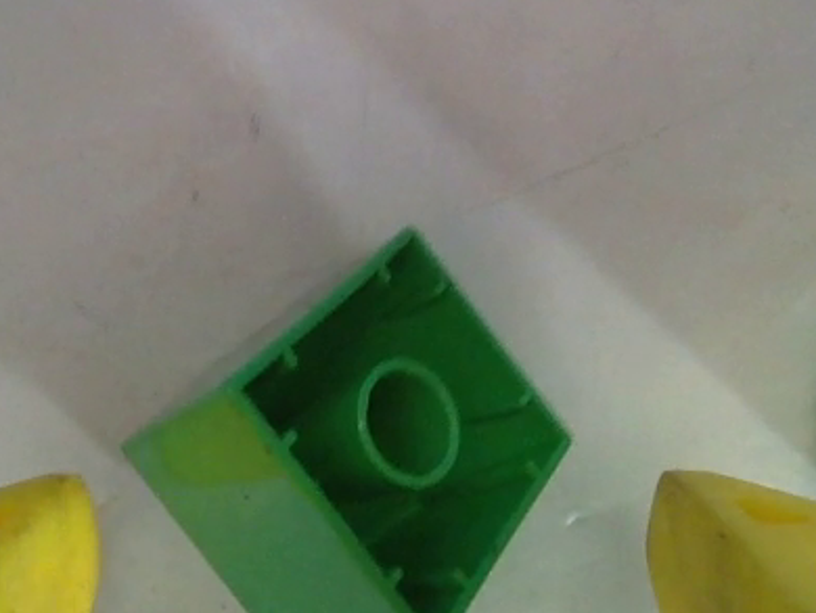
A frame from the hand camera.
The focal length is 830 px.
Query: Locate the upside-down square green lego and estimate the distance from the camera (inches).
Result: 358,442, 3.2 in
